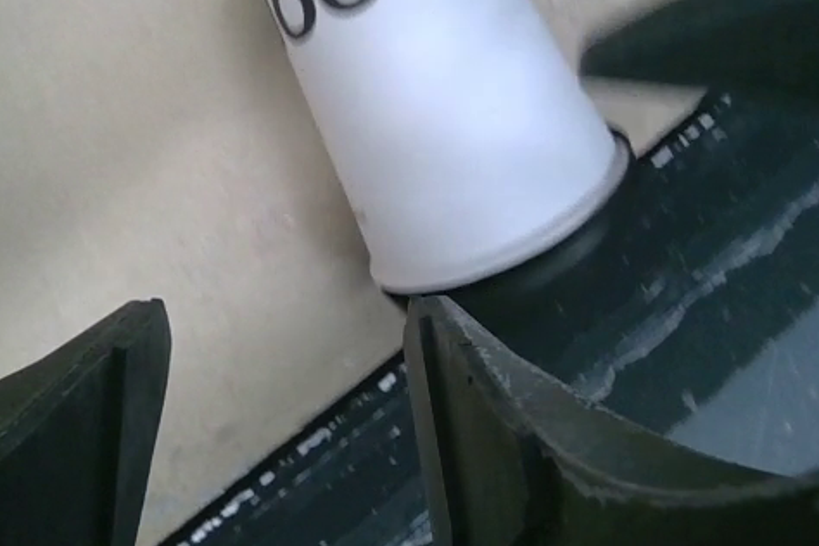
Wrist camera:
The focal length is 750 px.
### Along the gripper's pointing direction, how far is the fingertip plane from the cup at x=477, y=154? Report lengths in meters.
0.059 meters

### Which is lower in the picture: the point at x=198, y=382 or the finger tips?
the point at x=198, y=382

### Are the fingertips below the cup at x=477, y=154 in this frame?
yes

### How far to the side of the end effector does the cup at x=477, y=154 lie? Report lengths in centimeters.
right: 4.8 centimeters

